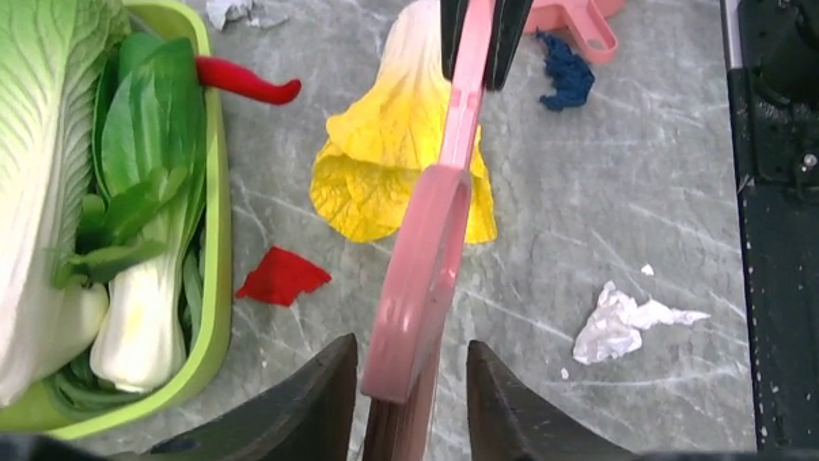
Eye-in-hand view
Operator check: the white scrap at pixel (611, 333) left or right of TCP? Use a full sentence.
In this image, the white scrap at pixel (611, 333) sits on the gripper's right.

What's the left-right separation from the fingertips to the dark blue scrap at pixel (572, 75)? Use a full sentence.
Relative to the jaws, the side-to-side position of the dark blue scrap at pixel (572, 75) is 12.3 cm to the right.

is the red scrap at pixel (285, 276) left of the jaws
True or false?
True

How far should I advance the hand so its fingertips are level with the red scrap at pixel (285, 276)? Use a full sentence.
Looking down the gripper's axis, the fingertips are behind the red scrap at pixel (285, 276) by 19.9 cm.

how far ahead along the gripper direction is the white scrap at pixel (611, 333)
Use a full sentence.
Looking down the gripper's axis, the fingertips are behind the white scrap at pixel (611, 333) by 13.8 cm.

